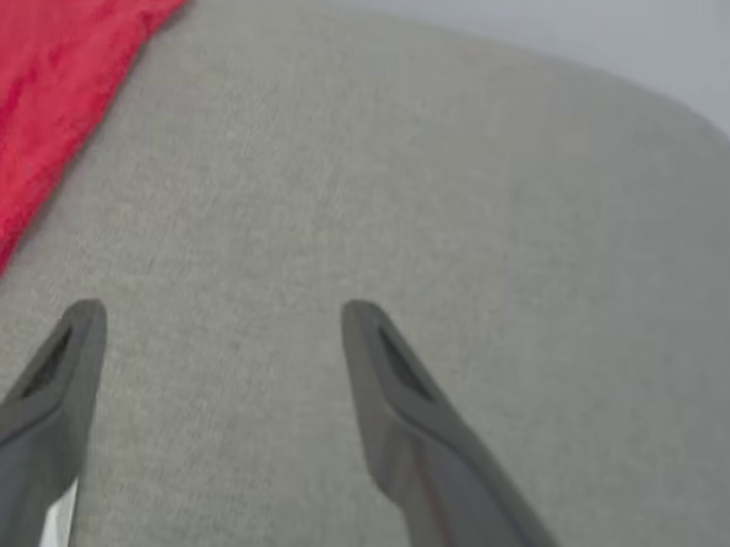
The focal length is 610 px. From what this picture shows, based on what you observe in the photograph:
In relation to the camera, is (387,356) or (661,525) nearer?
(387,356)

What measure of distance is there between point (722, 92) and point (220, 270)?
537 millimetres

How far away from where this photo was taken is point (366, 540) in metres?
0.209

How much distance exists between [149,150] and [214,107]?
40mm

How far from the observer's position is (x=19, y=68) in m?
0.247

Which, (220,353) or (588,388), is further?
(588,388)

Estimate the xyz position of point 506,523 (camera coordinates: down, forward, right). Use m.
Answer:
(0.029, 0.074, 0.016)

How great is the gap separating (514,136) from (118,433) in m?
0.233

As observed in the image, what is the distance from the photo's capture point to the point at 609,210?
0.312 meters

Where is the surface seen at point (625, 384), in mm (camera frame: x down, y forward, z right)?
(45, 269, 102)

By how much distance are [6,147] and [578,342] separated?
0.834 ft

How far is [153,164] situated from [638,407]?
221 mm

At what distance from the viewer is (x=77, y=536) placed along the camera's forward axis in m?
0.180

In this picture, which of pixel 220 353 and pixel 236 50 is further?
pixel 236 50

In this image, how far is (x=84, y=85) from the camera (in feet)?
0.823

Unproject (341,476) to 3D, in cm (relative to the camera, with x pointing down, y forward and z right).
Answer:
(7.2, 21.4, -0.8)

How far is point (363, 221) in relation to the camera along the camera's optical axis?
265 mm

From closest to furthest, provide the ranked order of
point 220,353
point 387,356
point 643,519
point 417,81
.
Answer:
point 387,356 → point 220,353 → point 643,519 → point 417,81

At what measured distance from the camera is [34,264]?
0.211 m

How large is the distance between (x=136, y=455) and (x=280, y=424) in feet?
0.172

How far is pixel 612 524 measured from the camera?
23.9 centimetres

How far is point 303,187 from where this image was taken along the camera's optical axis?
0.865 ft

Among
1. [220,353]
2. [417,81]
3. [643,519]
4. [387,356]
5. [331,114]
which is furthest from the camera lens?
[417,81]
